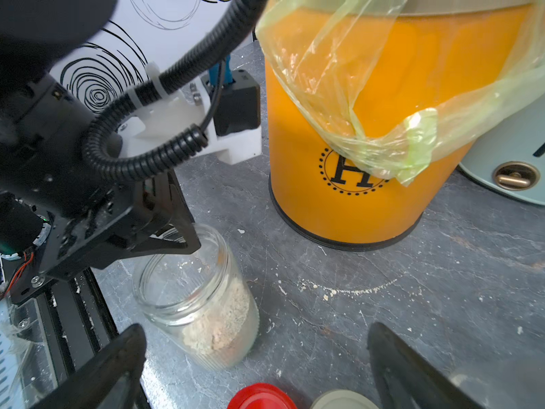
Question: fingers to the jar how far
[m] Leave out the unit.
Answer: 0.113

